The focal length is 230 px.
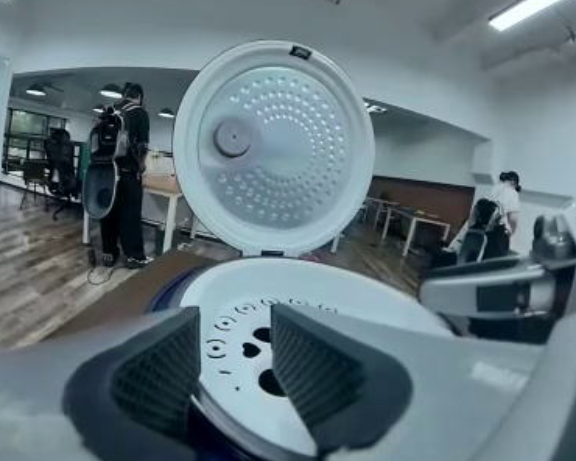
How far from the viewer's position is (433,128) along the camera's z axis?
4.30m

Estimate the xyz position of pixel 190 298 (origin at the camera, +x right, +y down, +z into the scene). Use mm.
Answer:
(-66, 49, 154)

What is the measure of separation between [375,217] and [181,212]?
15.663ft

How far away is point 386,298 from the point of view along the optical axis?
23.7cm

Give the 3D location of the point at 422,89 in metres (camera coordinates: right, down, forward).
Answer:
(1.870, -1.754, 2.676)

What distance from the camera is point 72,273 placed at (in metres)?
1.38

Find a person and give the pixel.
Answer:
(125,170)

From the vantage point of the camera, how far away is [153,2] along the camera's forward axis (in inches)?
73.83

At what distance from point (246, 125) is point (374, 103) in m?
3.14

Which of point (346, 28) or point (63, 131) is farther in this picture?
point (346, 28)

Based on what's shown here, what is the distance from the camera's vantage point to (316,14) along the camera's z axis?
2.25 m

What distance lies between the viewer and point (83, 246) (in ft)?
5.76

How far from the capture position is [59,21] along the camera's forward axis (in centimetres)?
164.5

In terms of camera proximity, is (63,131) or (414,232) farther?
(414,232)

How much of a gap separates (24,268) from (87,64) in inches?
116.61

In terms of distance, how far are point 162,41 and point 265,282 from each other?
135.49 inches

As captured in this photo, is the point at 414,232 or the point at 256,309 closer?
the point at 256,309

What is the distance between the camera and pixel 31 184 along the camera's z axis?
7.232 ft
